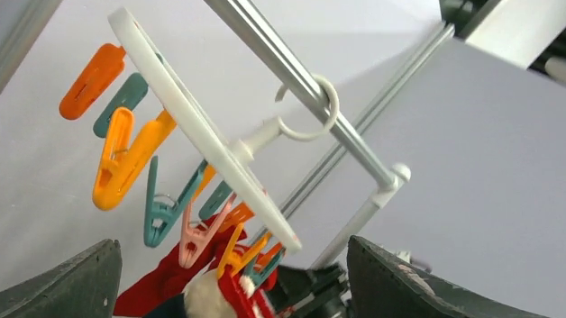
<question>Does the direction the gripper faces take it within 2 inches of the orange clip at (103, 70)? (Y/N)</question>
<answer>N</answer>
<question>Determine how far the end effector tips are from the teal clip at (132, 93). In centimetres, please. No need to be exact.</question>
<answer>About 18 centimetres</answer>
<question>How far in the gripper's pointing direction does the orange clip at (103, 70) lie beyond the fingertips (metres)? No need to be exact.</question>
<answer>About 0.14 metres</answer>
